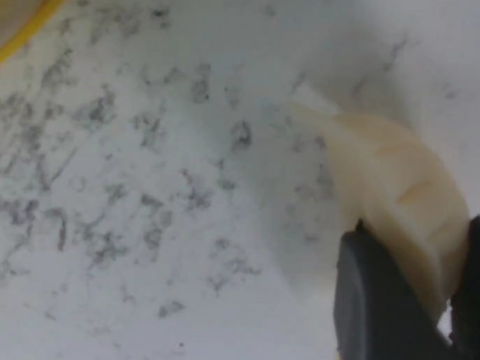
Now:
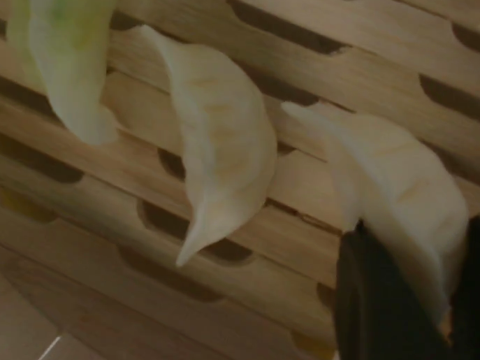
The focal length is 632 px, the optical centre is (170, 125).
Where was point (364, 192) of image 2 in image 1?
moved
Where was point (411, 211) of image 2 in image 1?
moved
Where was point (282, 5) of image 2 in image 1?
out of view
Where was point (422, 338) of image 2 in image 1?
on the gripper
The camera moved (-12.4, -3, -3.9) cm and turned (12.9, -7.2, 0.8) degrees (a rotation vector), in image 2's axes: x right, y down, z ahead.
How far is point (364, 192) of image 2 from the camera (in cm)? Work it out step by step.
In image 1: it moved, so can't triangulate
Depth by eye ~ 12.4 cm
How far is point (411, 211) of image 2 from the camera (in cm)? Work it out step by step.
In image 1: it moved, so can't triangulate
Depth by eye ~ 11.5 cm
